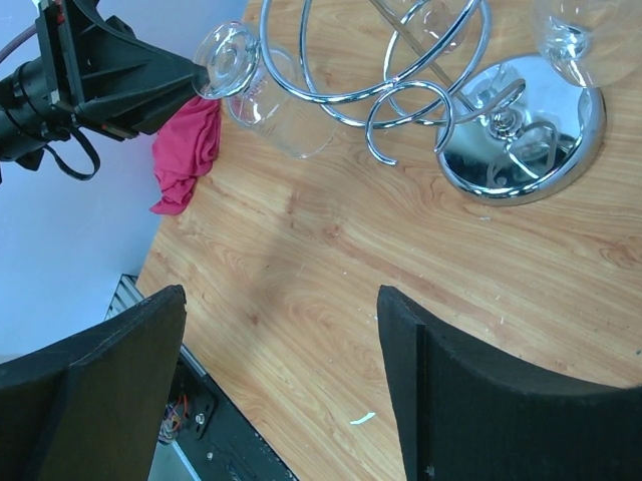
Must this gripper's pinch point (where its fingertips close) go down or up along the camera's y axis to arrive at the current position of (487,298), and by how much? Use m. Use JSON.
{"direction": "down", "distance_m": 0.034}

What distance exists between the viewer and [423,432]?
95 millimetres

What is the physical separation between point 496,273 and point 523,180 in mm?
86

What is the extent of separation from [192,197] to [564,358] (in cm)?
61.2

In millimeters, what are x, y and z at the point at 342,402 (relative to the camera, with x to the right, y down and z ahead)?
(23, 179, 479)

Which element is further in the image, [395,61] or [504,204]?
[395,61]

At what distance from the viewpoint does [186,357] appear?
0.670 meters

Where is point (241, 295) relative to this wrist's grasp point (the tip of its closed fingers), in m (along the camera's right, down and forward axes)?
(-0.102, 0.061, 0.474)

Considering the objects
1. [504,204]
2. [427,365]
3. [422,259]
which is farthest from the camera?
[422,259]

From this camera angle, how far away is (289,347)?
0.544m

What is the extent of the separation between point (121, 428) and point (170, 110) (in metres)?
0.279

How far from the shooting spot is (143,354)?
0.343ft

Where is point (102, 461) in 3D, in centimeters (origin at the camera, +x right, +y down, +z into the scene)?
(-4.4, 4.4, 8.3)

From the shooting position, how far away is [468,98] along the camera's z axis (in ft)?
1.435

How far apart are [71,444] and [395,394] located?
0.265 feet

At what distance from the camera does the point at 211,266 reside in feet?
2.245

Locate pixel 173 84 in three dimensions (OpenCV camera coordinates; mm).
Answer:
(-103, -108, 292)

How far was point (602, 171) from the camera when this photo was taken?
1.208 feet

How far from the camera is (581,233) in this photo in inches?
14.51

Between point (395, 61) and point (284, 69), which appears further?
point (395, 61)

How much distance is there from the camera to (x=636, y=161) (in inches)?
13.96

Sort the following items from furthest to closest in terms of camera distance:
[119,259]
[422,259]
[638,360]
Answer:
[119,259] > [422,259] > [638,360]

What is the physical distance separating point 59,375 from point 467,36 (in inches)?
20.29

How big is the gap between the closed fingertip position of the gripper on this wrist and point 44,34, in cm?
28.5

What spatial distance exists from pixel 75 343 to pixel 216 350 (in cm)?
57.2

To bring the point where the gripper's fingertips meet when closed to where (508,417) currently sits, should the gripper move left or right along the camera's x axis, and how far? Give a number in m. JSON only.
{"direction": "right", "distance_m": 0.039}
